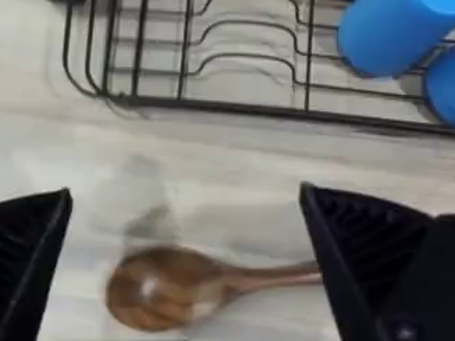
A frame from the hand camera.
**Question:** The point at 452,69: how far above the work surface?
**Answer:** approximately 5.8 cm

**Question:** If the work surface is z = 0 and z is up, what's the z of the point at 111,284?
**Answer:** approximately 2.2 cm

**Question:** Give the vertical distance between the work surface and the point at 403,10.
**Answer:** approximately 11.2 cm

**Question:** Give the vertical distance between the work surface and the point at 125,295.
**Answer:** approximately 1.8 cm

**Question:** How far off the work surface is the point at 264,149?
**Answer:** approximately 0.0 cm

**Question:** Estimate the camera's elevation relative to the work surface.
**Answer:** approximately 43.9 cm

